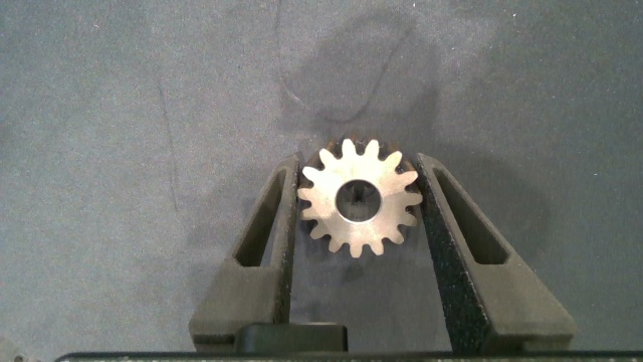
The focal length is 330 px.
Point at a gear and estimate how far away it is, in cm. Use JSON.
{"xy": [358, 196], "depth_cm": 12.3}
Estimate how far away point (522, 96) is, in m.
0.115
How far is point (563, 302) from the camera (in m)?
0.137
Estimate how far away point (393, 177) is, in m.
0.111
